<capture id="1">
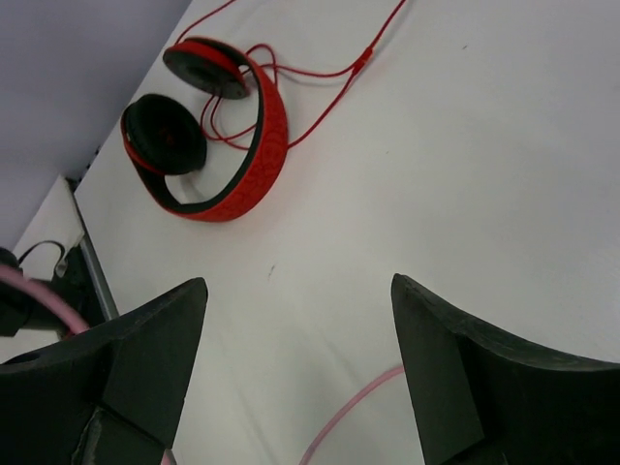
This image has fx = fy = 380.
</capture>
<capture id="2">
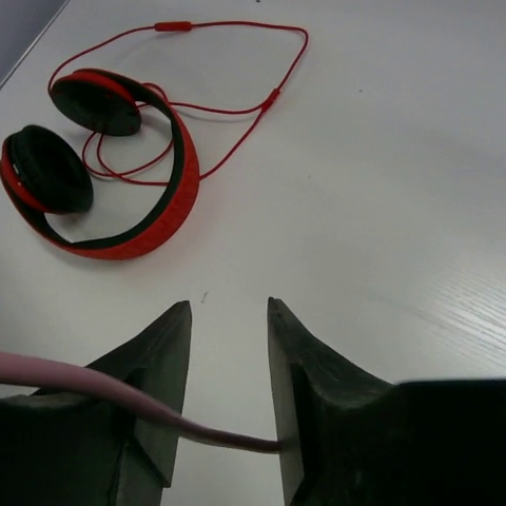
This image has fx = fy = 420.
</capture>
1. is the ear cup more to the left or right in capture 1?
left
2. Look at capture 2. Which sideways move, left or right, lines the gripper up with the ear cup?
left
